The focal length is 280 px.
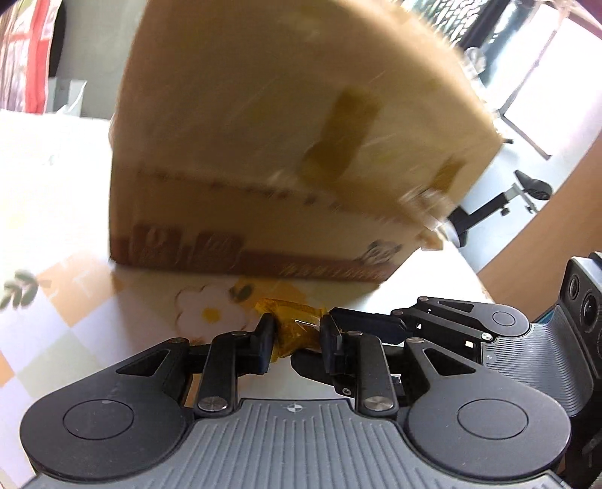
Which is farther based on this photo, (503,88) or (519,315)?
(503,88)

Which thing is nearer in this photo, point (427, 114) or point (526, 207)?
point (427, 114)

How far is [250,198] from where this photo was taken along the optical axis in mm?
159

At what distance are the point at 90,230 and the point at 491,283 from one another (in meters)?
1.237

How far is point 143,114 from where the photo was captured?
10.3cm

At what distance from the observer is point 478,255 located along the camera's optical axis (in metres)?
1.312

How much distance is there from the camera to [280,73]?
10.7 cm

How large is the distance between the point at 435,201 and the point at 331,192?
101mm

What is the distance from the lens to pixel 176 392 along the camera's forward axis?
7.2 centimetres

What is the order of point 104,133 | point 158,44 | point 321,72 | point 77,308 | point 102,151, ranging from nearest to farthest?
1. point 158,44
2. point 321,72
3. point 77,308
4. point 102,151
5. point 104,133

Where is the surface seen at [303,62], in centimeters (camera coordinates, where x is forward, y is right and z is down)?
(10.5, 0.4, -8.7)

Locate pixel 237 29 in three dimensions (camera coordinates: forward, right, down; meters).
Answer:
(0.087, -0.023, -0.093)

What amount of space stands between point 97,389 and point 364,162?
16.9 centimetres

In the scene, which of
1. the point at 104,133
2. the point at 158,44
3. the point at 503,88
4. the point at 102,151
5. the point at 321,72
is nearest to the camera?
the point at 158,44

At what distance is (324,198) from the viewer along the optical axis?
175mm

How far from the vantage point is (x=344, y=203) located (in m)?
0.184

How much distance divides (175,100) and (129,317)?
132 mm

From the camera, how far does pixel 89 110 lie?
0.890m

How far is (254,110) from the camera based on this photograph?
11.8cm

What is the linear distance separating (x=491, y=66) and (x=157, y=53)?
229.4 cm

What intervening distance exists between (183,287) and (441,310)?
0.183 m

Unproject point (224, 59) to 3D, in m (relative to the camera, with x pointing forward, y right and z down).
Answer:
(0.096, -0.030, -0.083)

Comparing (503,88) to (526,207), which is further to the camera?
(503,88)
